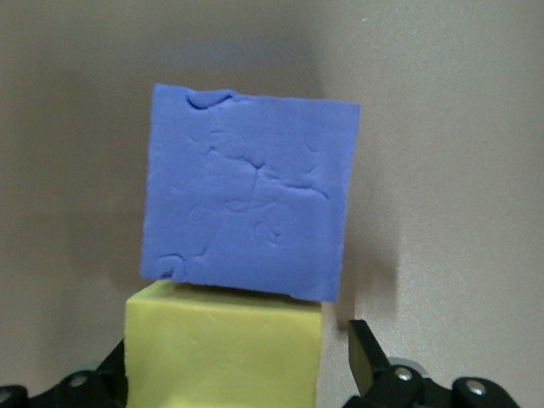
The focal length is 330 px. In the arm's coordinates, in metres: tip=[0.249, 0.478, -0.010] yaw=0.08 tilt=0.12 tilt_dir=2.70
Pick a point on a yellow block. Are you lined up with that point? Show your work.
Yellow block: at (206, 348)
Where the gripper would land: (252, 325)
Gap right in the picture ≈ -0.003 m
Gap up in the picture ≈ 0.019 m, after correcting for the viewing angle (in raw pixels, the point is below the landing spot)
Picture right, in the arm's axes = (cos(yaw), sin(yaw)) = (cos(0.08), sin(0.08)) = (0.997, 0.080)
Picture up, in the arm's axes = (-sin(yaw), cos(yaw)) = (-0.080, 0.997)
Move = gap right · picture right + gap up · picture up = -0.003 · (0.997, 0.080) + 0.019 · (-0.080, 0.997) = (-0.005, 0.019) m
Target = tip + move = (0.249, 0.478) + (-0.005, 0.019) = (0.244, 0.497) m
Length of the move = √((-0.005)² + 0.019²) = 0.01965 m
Lined up (within 0.02 m)? 0.01965 < 0.02, so yes
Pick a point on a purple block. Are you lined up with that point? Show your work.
Purple block: at (248, 176)
Where the gripper would land: (252, 325)
Gap right in the picture ≈ 0.011 m
Gap up in the picture ≈ 0.071 m
Picture right, in the arm's axes = (cos(yaw), sin(yaw)) = (cos(0.08), sin(0.08)) = (0.997, 0.080)
Picture up, in the arm's axes = (-sin(yaw), cos(yaw)) = (-0.080, 0.997)
Move = gap right · picture right + gap up · picture up = 0.011 · (0.997, 0.080) + 0.071 · (-0.080, 0.997) = (0.005, 0.072) m
Target = tip + move = (0.249, 0.478) + (0.005, 0.072) = (0.254, 0.550) m
Length of the move = √(0.005² + 0.072²) = 0.072 m
Lined up (within 0.02 m)? 0.072 ≥ 0.02, so no
